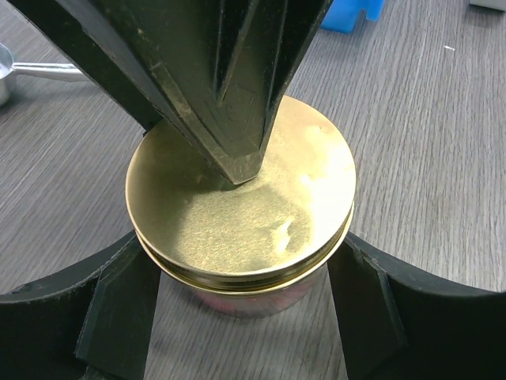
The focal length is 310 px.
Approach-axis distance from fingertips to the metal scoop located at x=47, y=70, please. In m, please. ~0.117 metres
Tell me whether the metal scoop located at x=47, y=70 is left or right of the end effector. Left
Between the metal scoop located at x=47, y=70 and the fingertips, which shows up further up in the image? The metal scoop located at x=47, y=70
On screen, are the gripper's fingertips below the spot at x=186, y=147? Yes
